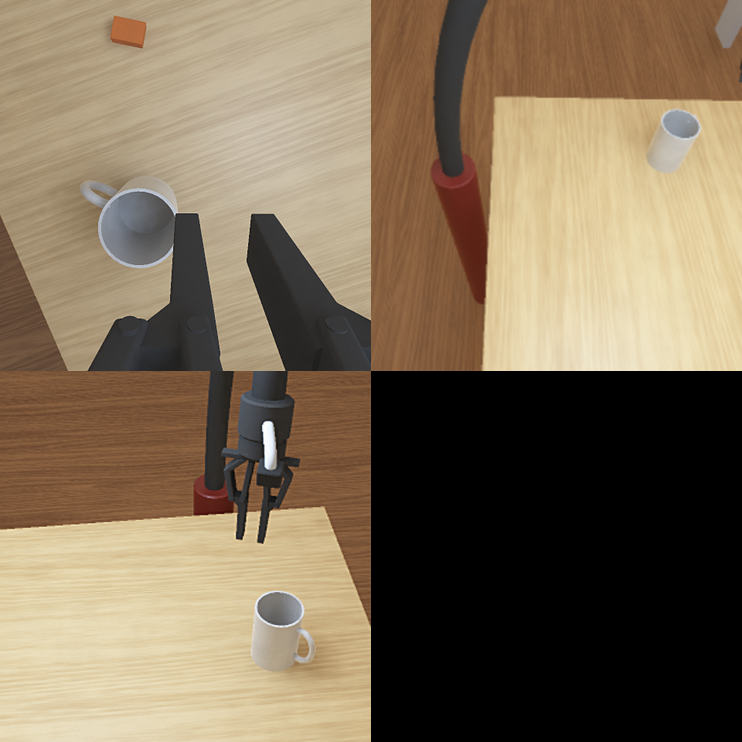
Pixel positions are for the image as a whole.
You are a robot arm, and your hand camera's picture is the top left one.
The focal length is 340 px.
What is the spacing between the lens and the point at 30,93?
0.407m

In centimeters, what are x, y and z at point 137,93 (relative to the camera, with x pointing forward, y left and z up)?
(41.4, 5.9, 11.4)

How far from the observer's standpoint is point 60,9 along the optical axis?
0.396m

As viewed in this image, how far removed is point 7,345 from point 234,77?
4.487ft

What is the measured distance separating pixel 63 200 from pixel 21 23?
0.723 ft

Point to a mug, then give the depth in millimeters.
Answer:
(135, 219), 431 millimeters

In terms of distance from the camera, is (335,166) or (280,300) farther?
(335,166)

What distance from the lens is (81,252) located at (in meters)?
0.437

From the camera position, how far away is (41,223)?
0.429 m

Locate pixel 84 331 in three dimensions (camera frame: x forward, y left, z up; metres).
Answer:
(0.452, 0.138, -0.199)

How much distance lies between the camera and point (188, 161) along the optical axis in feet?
1.405

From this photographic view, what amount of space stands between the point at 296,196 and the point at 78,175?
282 mm

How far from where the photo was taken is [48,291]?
1.449 feet

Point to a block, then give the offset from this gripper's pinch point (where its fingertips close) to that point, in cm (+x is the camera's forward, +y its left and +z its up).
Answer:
[128, 31], offset (25.0, 8.1, 19.9)

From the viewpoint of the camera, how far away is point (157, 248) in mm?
363

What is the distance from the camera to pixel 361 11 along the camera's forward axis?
415 millimetres

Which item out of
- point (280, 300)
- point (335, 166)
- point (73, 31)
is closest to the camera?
point (280, 300)

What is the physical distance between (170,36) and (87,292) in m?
0.345

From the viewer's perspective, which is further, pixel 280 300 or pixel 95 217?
pixel 95 217
